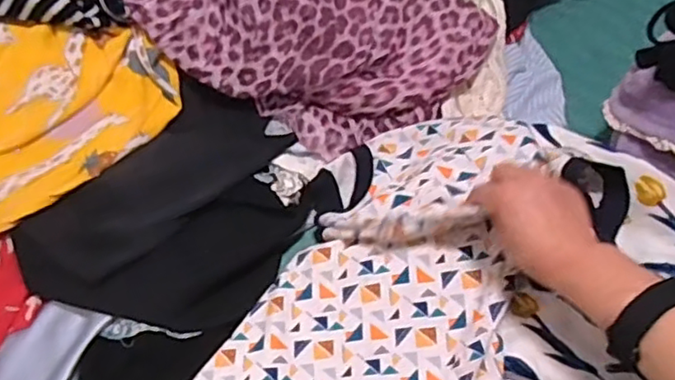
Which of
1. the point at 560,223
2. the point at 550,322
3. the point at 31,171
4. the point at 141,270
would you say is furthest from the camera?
the point at 31,171

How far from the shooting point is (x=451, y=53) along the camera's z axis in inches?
30.74

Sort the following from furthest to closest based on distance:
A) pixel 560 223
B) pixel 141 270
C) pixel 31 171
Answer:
pixel 31 171 > pixel 141 270 > pixel 560 223

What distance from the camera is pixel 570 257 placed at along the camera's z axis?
477 mm

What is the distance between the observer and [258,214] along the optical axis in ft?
2.185

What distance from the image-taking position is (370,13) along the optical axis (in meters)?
0.767

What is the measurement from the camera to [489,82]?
823mm

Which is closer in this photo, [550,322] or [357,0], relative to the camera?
[550,322]

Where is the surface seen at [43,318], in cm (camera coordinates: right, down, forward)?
(-31.7, 13.9, 64.9)

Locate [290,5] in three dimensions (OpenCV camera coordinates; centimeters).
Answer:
(-5.5, -20.5, 73.4)

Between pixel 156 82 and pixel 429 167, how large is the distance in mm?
337

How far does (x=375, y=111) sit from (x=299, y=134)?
9.6 cm

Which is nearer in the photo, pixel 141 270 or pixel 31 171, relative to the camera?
pixel 141 270

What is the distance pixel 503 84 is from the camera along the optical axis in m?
0.822

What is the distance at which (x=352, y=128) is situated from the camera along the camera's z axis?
77.0 cm

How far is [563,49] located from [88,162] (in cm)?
67.7

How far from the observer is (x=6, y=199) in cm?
69.4

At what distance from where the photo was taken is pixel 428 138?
27.94 inches

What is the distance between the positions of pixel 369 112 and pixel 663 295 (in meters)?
0.414

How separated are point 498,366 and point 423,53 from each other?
1.328 ft

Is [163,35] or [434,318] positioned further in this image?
[163,35]

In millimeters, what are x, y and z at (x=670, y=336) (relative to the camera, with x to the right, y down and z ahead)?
(211, 95, 404)

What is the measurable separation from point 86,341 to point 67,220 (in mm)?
132
